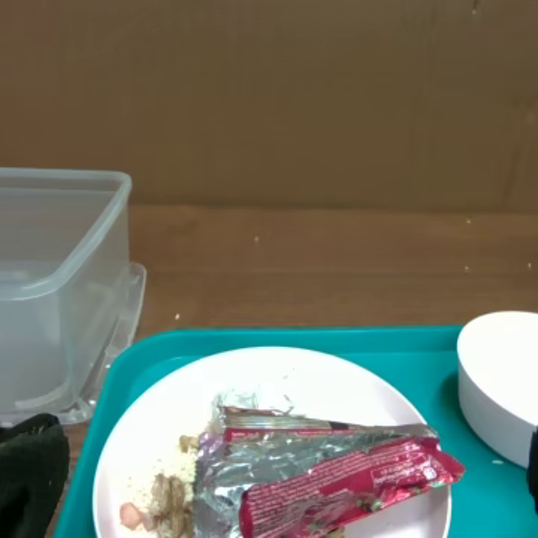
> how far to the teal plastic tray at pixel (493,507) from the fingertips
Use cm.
22.2 centimeters
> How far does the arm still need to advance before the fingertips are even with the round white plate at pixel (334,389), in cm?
18.6 centimeters
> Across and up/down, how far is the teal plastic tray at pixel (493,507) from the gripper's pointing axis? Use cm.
Right by 10.7 centimeters; down by 16.1 centimeters
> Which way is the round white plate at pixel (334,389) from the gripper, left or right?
Right
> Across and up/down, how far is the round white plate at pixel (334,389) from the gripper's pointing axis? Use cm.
Right by 2.2 centimeters; down by 14.2 centimeters
